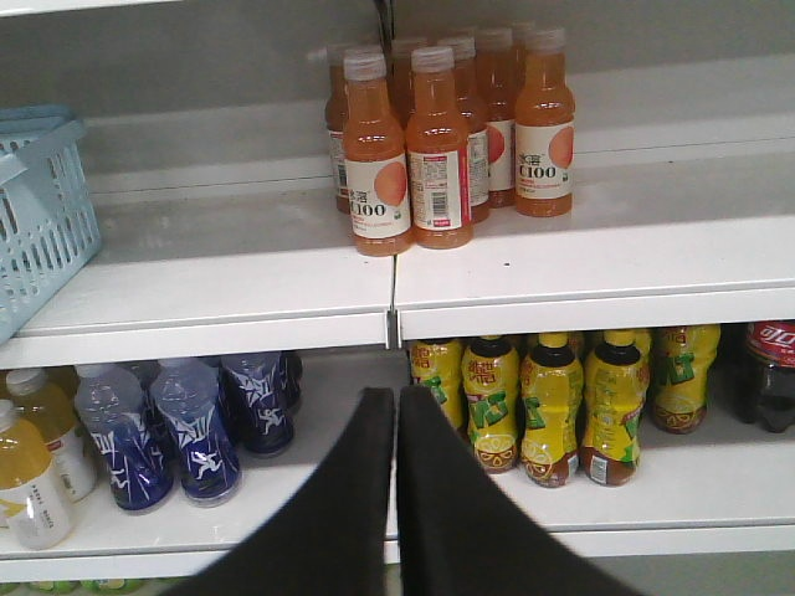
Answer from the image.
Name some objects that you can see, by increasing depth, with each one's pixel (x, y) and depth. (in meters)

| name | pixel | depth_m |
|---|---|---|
| orange juice bottle | [373, 140] | 0.598 |
| orange juice bottle | [437, 133] | 0.598 |
| light blue plastic basket | [49, 230] | 0.617 |
| orange juice bottle | [401, 88] | 0.621 |
| orange juice bottle | [471, 106] | 0.633 |
| orange juice bottle | [545, 106] | 0.653 |
| yellow bottle | [616, 385] | 0.657 |
| yellow bottle | [552, 380] | 0.666 |
| orange juice bottle | [495, 60] | 0.671 |
| orange juice bottle | [519, 29] | 0.679 |
| yellow bottle | [490, 363] | 0.692 |
| yellow bottle | [35, 504] | 0.693 |
| dark blue bottle | [185, 391] | 0.695 |
| yellow bottle | [39, 401] | 0.710 |
| orange juice bottle | [336, 111] | 0.716 |
| yellow bottle | [685, 354] | 0.729 |
| dark cola bottle | [767, 396] | 0.757 |
| dark blue bottle | [267, 428] | 0.809 |

